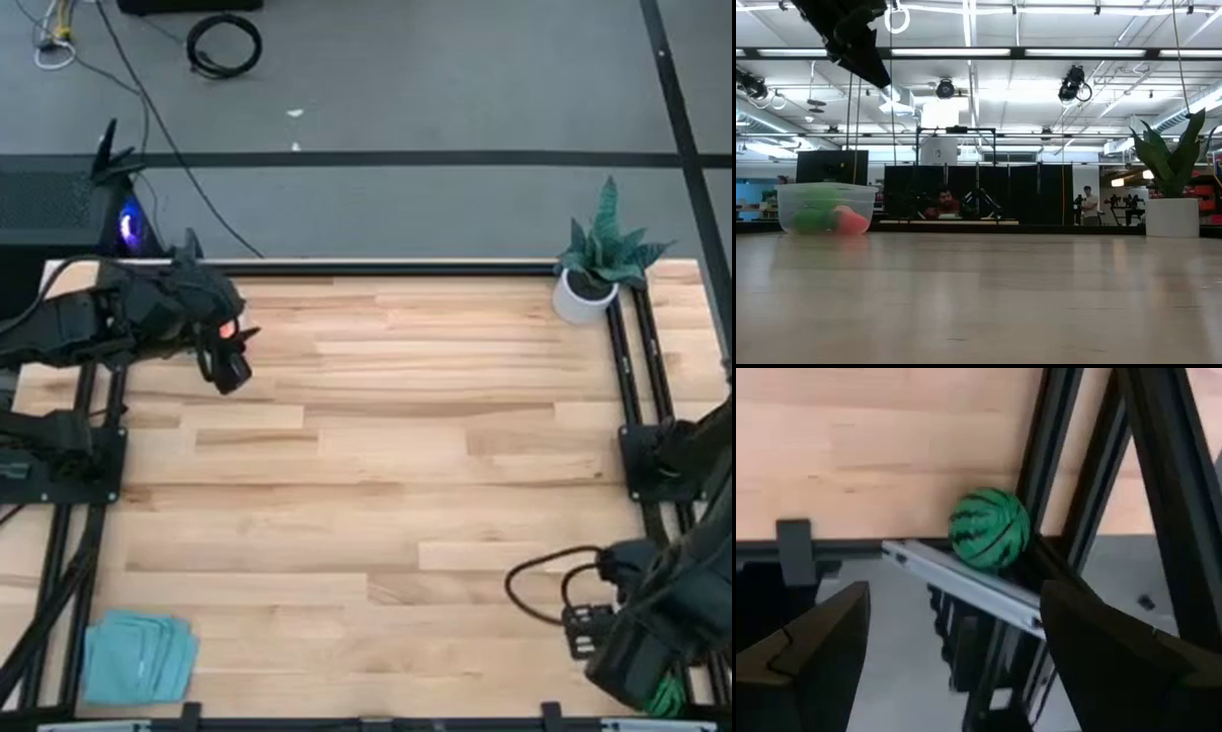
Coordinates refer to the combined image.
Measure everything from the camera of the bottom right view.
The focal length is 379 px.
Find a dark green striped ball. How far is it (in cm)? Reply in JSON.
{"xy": [987, 529], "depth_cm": 26.3}
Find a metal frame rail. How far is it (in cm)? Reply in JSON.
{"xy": [964, 586], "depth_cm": 28.1}
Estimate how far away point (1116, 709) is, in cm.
7.3
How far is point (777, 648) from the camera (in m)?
0.07
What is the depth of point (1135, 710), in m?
0.07
